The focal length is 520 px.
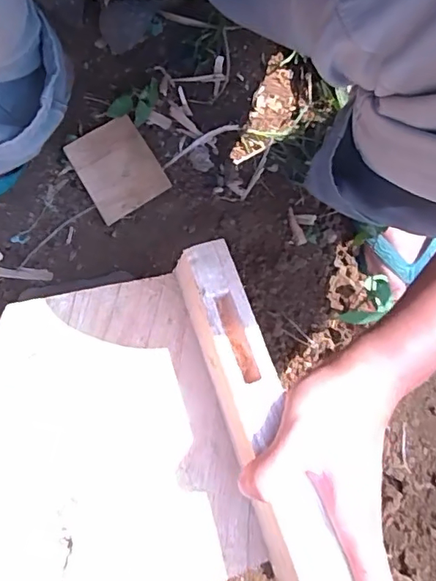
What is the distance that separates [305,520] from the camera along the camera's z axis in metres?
0.33

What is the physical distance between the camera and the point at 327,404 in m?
0.34

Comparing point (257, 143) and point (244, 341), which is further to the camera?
point (257, 143)

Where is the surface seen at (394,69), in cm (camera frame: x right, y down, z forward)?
(6.2, -7.8, 17.6)

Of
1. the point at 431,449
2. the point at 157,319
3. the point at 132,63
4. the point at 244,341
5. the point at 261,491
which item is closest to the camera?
the point at 261,491

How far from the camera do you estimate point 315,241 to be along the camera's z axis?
55.6 centimetres

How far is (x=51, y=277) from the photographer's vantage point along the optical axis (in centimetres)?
50.8

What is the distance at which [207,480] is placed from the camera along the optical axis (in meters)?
0.39

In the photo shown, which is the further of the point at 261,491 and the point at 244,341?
the point at 244,341

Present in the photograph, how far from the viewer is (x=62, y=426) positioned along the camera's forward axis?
1.247 feet

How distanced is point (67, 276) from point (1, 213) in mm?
101

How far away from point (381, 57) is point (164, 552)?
329 millimetres

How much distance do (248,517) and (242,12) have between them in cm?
36.5

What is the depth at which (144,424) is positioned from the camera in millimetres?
390

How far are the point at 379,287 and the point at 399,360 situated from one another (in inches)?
5.44

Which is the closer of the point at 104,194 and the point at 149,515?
the point at 149,515

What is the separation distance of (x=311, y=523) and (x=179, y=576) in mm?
101

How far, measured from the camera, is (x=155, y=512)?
0.38 meters

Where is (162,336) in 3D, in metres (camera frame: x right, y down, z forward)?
(-0.044, 0.030, 0.401)

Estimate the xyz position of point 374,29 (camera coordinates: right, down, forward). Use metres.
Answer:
(0.055, -0.092, 0.171)

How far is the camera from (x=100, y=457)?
0.38 meters

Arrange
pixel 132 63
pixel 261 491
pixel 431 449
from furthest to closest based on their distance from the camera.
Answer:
pixel 132 63, pixel 431 449, pixel 261 491

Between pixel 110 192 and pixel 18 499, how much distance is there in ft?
0.92
